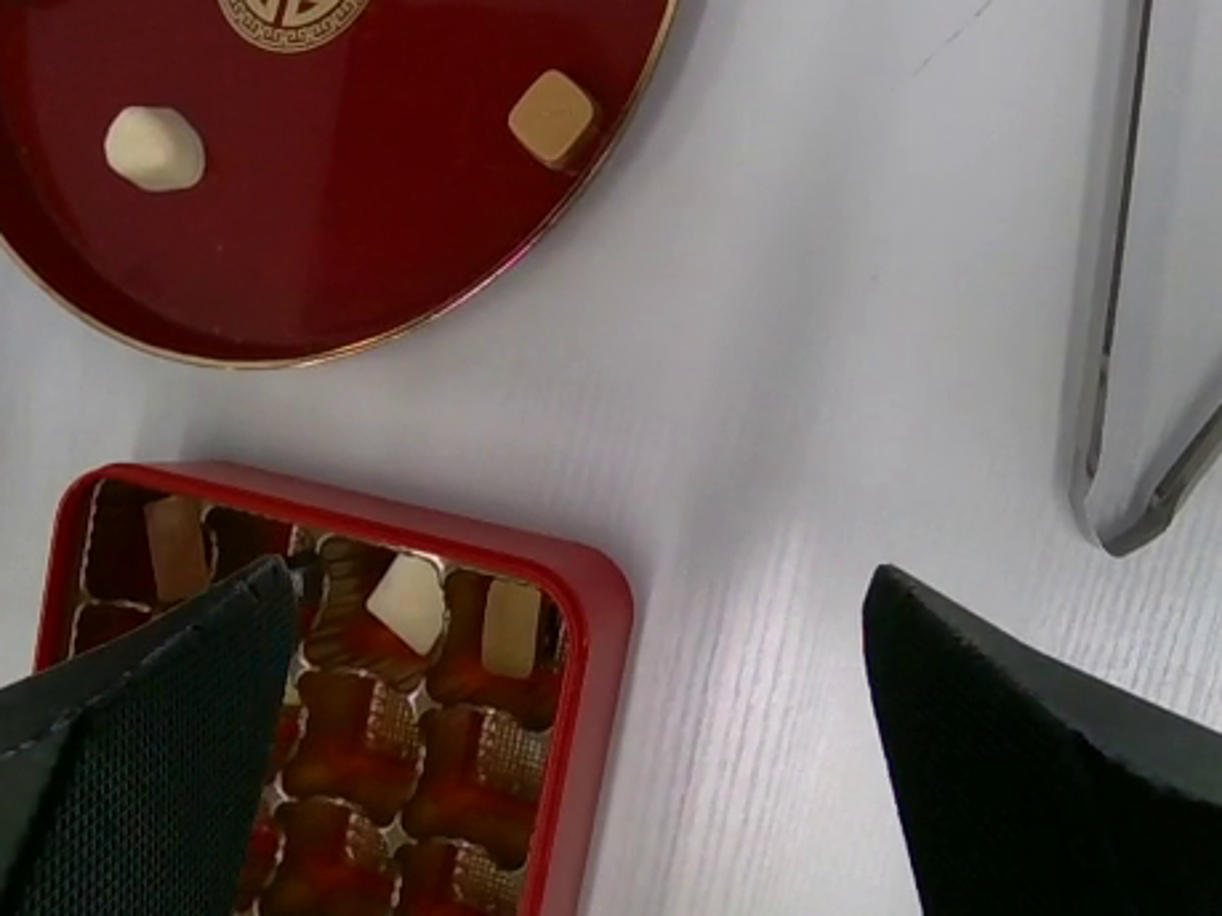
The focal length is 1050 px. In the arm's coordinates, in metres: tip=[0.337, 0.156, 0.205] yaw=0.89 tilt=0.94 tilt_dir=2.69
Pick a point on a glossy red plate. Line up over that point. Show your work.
Glossy red plate: at (352, 70)
Where the gripper would land: (763, 538)
Gap right in the image ≈ -0.142 m
Gap up in the image ≈ 0.162 m
Image right, in the arm's axes = (cos(yaw), sin(yaw)) = (cos(0.89), sin(0.89)) = (0.629, 0.777)
Image up, in the arm's axes = (-sin(yaw), cos(yaw)) = (-0.777, 0.629)
Move = gap right · image right + gap up · image up = -0.142 · (0.629, 0.777) + 0.162 · (-0.777, 0.629) = (-0.215, -0.008) m
New position = tip + move = (0.337, 0.156) + (-0.215, -0.008) = (0.122, 0.148) m
Length of the move = √((-0.215)² + (-0.008)²) = 0.215 m
Lined up already (within 0.02 m)? 0.215 ≥ 0.02, so no
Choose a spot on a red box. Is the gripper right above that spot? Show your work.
Red box: at (387, 890)
Where the gripper would land: (763, 538)
Gap right in the image ≈ -0.122 m
Gap up in the image ≈ -0.119 m
Image right, in the arm's axes = (cos(yaw), sin(yaw)) = (cos(0.89), sin(0.89)) = (0.629, 0.777)
Image up, in the arm's axes = (-sin(yaw), cos(yaw)) = (-0.777, 0.629)
Move = gap right · image right + gap up · image up = -0.122 · (0.629, 0.777) + (-0.119) · (-0.777, 0.629) = (0.016, -0.170) m
New position = tip + move = (0.337, 0.156) + (0.016, -0.170) = (0.353, -0.014) m
Length of the move = √(0.016² + (-0.170)²) = 0.171 m
Lined up (within 0.02 m)? 0.171 ≥ 0.02, so no
